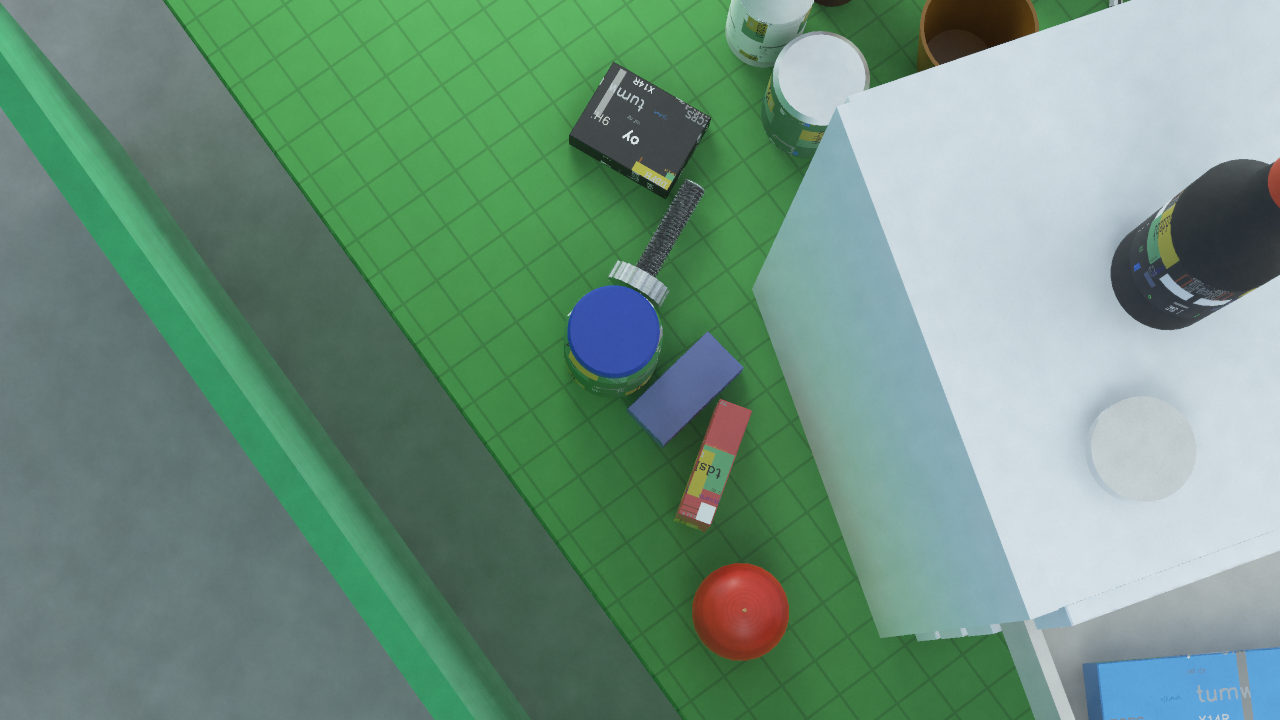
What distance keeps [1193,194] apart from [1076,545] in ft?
0.699

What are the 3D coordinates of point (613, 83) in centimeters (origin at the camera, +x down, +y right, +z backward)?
(-21.9, -2.1, -167.2)

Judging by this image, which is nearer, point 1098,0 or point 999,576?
point 999,576

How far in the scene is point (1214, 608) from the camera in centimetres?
131.8

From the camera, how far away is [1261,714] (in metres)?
1.271

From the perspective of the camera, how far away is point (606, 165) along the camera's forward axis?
5.547 ft

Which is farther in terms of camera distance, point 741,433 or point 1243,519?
point 741,433

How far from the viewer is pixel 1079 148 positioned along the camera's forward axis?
1143 millimetres

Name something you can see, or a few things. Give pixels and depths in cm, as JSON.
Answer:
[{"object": "jar", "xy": [612, 341], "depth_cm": 156.3}, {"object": "cap", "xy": [1140, 450], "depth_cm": 110.6}]

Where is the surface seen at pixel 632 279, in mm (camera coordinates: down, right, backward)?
(-62, -6, -1630)

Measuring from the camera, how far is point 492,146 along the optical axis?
1.691 metres

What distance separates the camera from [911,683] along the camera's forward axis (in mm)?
1639

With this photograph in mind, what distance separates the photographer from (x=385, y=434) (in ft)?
7.577

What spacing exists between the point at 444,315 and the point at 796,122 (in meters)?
0.317

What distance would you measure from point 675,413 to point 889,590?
23.0 cm

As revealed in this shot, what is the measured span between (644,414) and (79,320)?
3.025 ft

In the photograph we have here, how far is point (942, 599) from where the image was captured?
1330 mm
